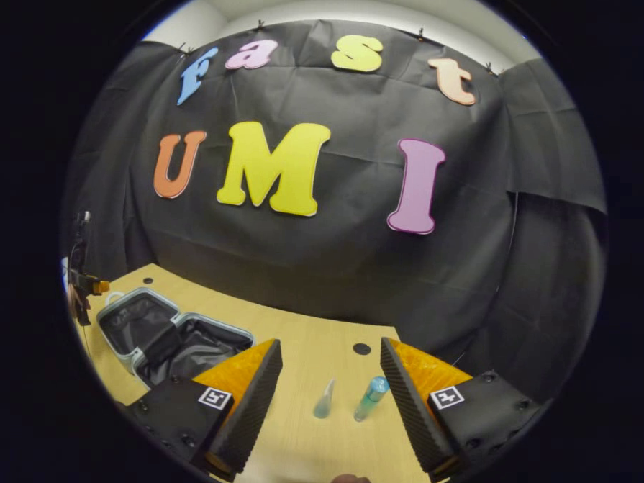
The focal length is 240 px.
- Tell me how far into the scene the point at [310, 188] sits, measured from the camera.
- about 75.2 cm
- In this picture, how far from the camera is the point at [292, 294]?
- about 83.3 cm
- From the camera, how far is the point at [238, 263]?
- about 83.2 cm
- Looking at this photo, what's the depth of the point at [433, 258]?
- about 74.8 cm
- Is the camera more than 30 cm away from the point at [315, 242]? Return a boolean.
- true
- Work out how far the point at [388, 132] is from the camera's viewpoint.
- about 68.6 cm
- If you stretched a string from the point at [496, 276] straight to the point at [388, 132], how long would it be?
- about 74.3 cm
- Camera distance of the point at [496, 276]?
- about 75.5 cm
